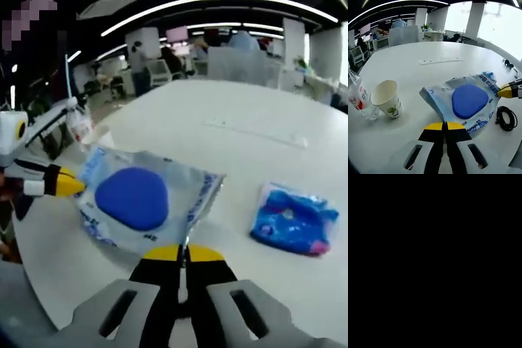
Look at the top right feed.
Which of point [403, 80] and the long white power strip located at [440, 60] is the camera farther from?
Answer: The long white power strip located at [440, 60] is deeper.
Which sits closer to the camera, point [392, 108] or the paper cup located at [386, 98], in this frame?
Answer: The closer one is point [392, 108].
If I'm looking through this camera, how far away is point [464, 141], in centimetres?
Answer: Roughly 5.8 cm from the viewpoint.
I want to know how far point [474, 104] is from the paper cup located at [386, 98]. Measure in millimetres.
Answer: The distance is about 215 mm.
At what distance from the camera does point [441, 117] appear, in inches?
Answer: Point [441, 117] sits about 5.0 in away.
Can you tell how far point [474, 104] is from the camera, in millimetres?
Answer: I'd say 148 mm.
